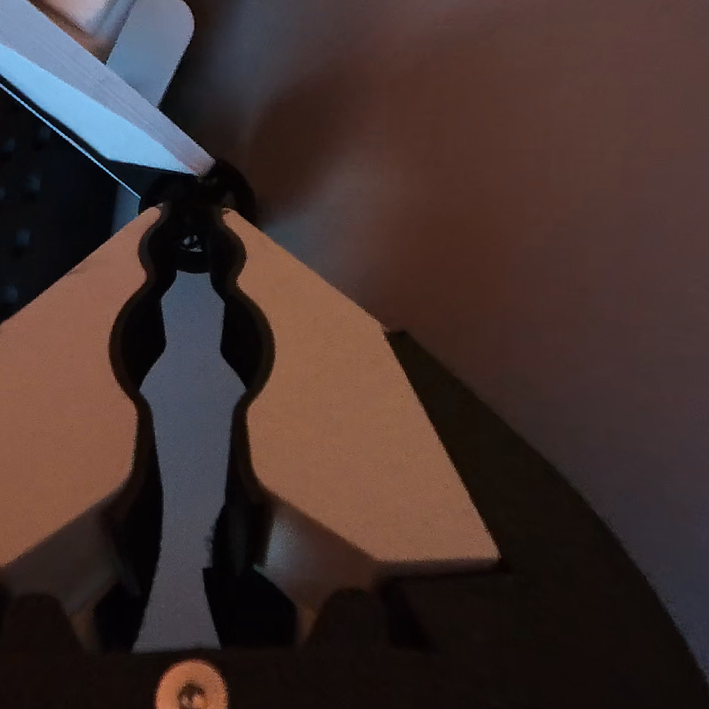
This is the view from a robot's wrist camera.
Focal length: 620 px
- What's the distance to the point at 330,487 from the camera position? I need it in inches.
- ~3.0 inches
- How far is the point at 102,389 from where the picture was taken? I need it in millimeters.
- ~81 millimeters
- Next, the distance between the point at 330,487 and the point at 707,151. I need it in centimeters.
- ~9.5 centimeters
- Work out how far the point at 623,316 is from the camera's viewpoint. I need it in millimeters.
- ~127 millimeters
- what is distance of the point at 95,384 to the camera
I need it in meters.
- ~0.081 meters
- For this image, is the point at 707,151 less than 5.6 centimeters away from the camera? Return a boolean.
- false
